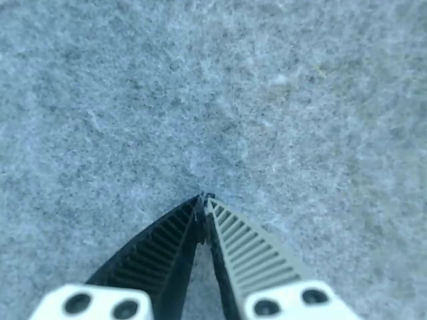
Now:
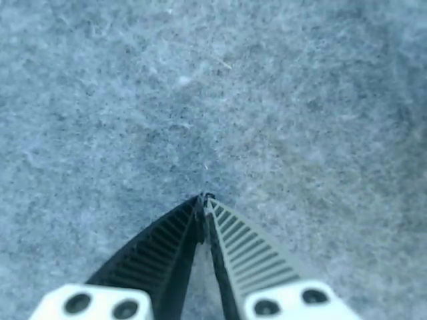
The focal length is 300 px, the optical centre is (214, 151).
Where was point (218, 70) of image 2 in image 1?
[314, 79]
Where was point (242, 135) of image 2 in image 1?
[317, 149]
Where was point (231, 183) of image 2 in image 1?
[293, 193]
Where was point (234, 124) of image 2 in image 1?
[313, 136]
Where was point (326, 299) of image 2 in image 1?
on the gripper
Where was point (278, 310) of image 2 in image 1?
on the gripper
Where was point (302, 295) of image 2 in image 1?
on the gripper
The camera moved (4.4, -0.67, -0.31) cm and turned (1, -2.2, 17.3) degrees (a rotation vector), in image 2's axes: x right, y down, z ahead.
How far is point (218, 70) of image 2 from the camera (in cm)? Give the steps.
Match in image 1: (314, 79)
Lens distortion: small
Without the rotation = (314, 79) rotated by (-1, 2.2, -17.3) degrees = (301, 55)
Disparity in x = 301 − 218 = 83 px
Pixels from centre = 301 − 214 = 87 px
Depth = (focal length × move right − pixels from centre × move ahead) ÷ disparity = (300 × 4.4 − 87 × (-0.31)) ÷ 83 = (1320 − (-26.97)) ÷ 83 = 1346.97 ÷ 83 = 16.2 cm
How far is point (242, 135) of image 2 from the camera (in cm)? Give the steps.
Match in image 1: (317, 149)
Lens distortion: small
Without the rotation = (317, 149) rotated by (-1, 2.2, -17.3) degrees = (325, 121)
Disparity in x = 325 − 242 = 83 px
Pixels from centre = 325 − 214 = 111 px
Depth = (focal length × move right − pixels from centre × move ahead) ÷ disparity = (300 × 4.4 − 111 × (-0.31)) ÷ 83 = (1320 − (-34.41)) ÷ 83 = 1354.41 ÷ 83 = 16.3 cm
